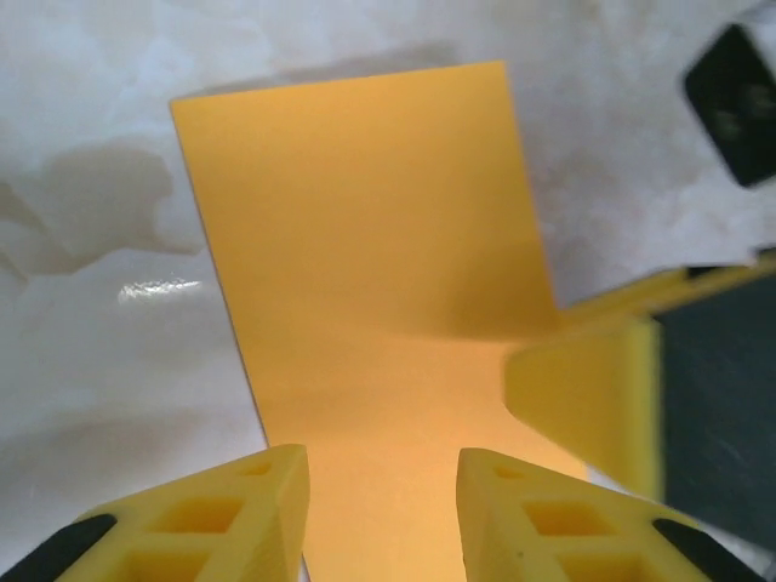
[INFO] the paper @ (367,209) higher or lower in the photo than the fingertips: higher
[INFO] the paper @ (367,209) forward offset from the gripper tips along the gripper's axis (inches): 3
